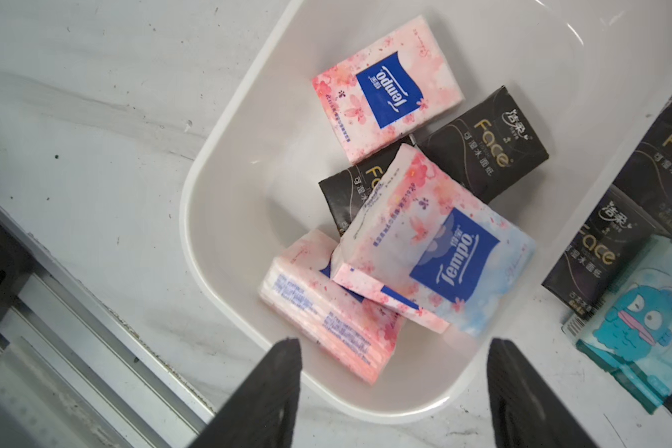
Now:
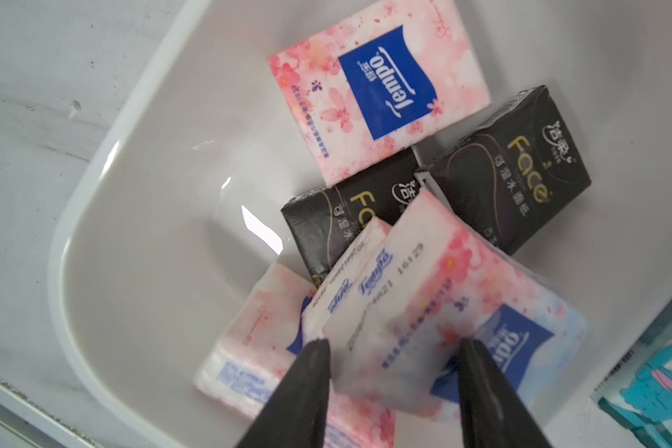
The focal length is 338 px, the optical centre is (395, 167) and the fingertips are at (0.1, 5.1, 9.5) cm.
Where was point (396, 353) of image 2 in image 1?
[382, 236]
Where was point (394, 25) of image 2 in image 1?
[391, 51]
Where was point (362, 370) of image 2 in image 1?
[361, 247]
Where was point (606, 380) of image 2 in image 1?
[582, 325]
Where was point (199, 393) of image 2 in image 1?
[261, 301]
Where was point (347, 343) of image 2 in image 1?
[353, 235]
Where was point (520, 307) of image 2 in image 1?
[467, 212]
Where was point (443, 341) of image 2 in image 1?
[416, 235]
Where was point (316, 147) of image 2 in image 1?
[342, 135]
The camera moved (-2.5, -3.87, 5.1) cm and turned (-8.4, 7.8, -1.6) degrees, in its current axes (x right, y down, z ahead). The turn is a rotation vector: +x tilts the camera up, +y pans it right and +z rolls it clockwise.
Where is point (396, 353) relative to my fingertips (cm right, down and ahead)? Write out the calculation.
Same point in image 1: (382, 236)
Lens distortion: small
Without the rotation = (382, 236) rotated by (8.4, -7.8, 1.6) degrees = (335, 185)
Disparity in y = 185 − 353 = -168 px
Pixels from centre = 185 − 167 = 18 px
Depth = (focal length × move down − pixels from centre × move ahead) / disparity = (338 × (-3.87) − 18 × 5.1) / (-168) = (-1308.06 − 91.8) / (-168) = -1399.86 / (-168) = 8.3 cm
Right of the camera ≈ 0.0 cm
Down from the camera ≈ 4.3 cm
From the fingertips = (right, down, depth) − fingertips = (0.0, 4.3, 8.3) − (0.1, 5.1, 9.5) = (-0.1, -0.8, -1.2) cm
Is that point where the fingertips would close? maybe
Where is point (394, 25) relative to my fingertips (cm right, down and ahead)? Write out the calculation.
Same point in image 1: (391, 51)
Lens distortion: small
Without the rotation = (391, 51) rotated by (8.4, -7.8, 1.6) degrees = (347, -10)
Disparity in x = 347 − 394 = -47 px
Pixels from centre = 347 − 395 = -48 px
Depth = (focal length × move right − pixels from centre × move ahead) / disparity = (338 × (-2.5) − (-48) × 5.1) / (-47) = (-845 − (-244.8)) / (-47) = -600.2 / (-47) = 12.8 cm
Right of the camera ≈ -0.1 cm
Down from the camera ≈ -5.0 cm
From the fingertips = (right, down, depth) − fingertips = (-0.1, -5.0, 12.8) − (0.1, 5.1, 9.5) = (-0.2, -10.1, 3.3) cm
Is that point where the fingertips would close? no
